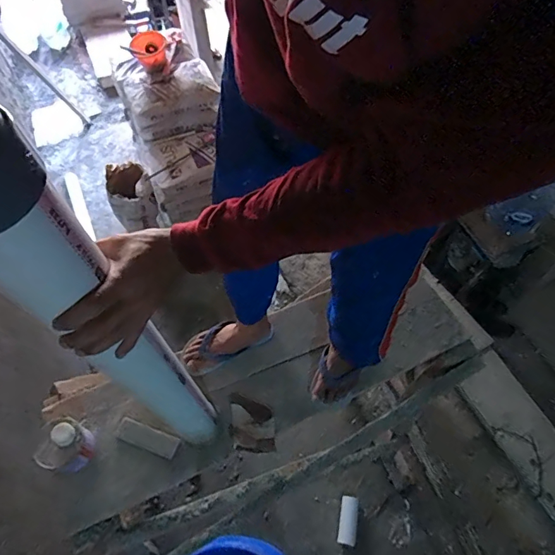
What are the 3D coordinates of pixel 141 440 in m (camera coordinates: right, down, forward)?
(-0.331, 0.397, 1.051)

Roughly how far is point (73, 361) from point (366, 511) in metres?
1.95

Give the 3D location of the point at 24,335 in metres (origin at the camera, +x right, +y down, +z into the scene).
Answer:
(-0.892, 0.204, 1.520)

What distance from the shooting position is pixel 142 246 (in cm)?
44.0

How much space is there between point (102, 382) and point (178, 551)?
91.0 centimetres

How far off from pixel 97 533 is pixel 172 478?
0.619ft

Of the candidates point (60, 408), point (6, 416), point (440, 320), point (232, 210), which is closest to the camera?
point (232, 210)

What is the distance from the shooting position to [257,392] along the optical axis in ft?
3.63

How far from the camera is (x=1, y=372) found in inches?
54.69

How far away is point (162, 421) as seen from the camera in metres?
1.07

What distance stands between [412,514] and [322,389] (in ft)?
6.43

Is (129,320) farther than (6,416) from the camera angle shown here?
No

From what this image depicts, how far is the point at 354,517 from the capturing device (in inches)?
95.58

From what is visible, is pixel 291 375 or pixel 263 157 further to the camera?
pixel 291 375

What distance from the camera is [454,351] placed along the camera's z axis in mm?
1249

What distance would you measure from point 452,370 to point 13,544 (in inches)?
51.50

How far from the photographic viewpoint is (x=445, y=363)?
128.6 cm

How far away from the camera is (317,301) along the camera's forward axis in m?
1.21

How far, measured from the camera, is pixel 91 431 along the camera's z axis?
107.1 cm

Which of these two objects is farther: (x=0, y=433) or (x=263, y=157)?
(x=0, y=433)

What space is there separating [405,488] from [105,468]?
2.14 m

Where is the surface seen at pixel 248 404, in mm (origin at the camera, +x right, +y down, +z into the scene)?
(-74, 321, 1090)

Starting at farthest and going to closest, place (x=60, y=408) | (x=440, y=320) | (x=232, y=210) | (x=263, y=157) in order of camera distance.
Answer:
1. (x=440, y=320)
2. (x=60, y=408)
3. (x=263, y=157)
4. (x=232, y=210)
